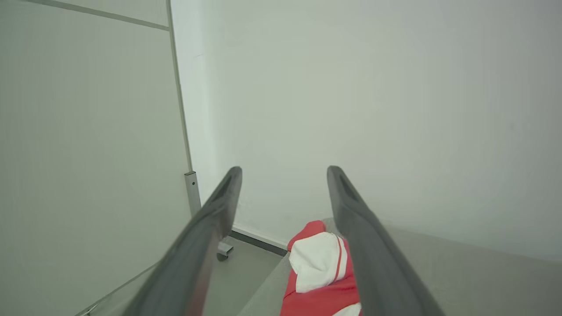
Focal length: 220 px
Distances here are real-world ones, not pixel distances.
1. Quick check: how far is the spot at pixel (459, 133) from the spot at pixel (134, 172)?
I'd say 0.932m.
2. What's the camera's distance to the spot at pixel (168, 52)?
It's 0.734m away.
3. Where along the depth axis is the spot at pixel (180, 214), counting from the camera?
The depth is 0.849m.
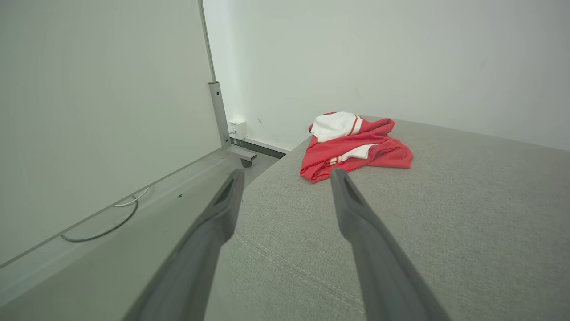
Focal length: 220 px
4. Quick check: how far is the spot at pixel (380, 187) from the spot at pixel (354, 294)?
I'd say 0.152m.
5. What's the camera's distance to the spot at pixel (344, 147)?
It's 0.369m away.
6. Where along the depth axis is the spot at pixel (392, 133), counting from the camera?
The depth is 0.449m.
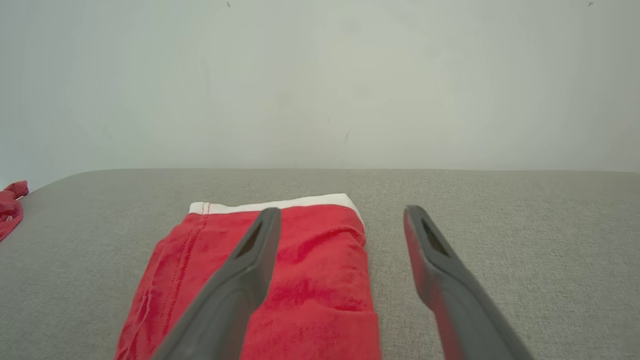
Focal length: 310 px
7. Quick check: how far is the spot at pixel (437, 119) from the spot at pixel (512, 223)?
I'd say 0.285m.
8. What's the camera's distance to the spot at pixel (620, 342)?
It's 0.179m away.
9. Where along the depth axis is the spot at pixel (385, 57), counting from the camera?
The depth is 0.511m.
